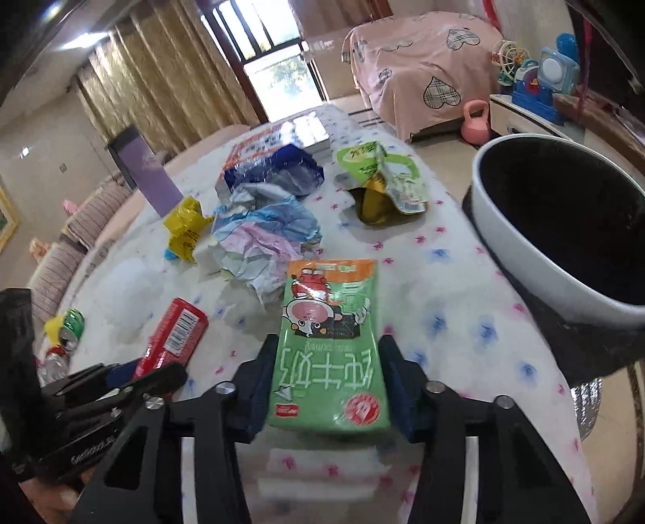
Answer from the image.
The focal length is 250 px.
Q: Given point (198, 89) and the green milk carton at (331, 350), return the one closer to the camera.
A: green milk carton at (331, 350)
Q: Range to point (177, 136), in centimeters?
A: 171
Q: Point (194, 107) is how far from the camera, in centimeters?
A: 154
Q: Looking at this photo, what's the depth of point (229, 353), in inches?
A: 6
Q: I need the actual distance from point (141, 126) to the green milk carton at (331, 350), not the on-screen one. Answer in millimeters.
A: 2701
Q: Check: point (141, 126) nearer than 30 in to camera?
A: No.
